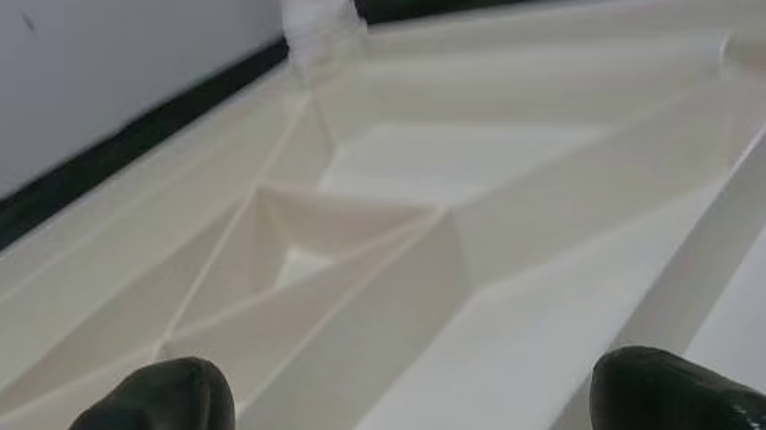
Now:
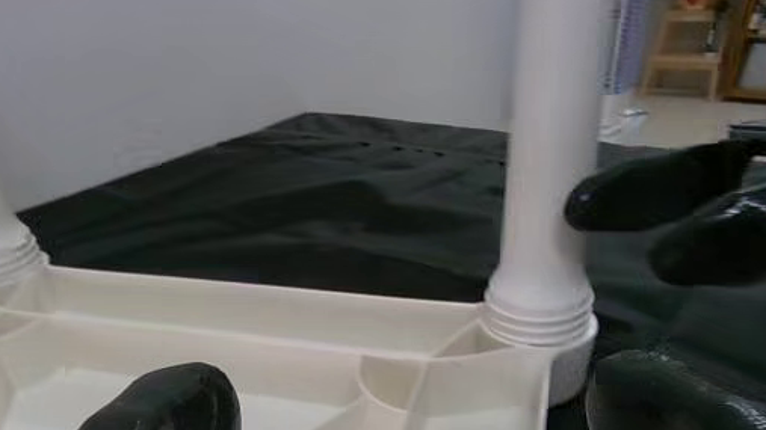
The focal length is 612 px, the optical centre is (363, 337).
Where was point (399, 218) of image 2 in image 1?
out of view
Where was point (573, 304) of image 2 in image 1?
out of view
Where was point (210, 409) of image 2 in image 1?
on the gripper
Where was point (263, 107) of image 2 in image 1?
out of view
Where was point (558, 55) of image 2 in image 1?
out of view
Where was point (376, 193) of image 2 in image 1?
out of view
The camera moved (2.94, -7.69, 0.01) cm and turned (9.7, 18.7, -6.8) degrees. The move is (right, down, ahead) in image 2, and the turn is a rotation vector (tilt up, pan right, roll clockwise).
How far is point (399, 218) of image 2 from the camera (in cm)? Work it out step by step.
Match in image 1: out of view, so can't triangulate
Depth ≈ 50.4 cm
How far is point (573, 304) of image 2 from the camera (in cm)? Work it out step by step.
Match in image 1: out of view, so can't triangulate
Depth ≈ 29.1 cm
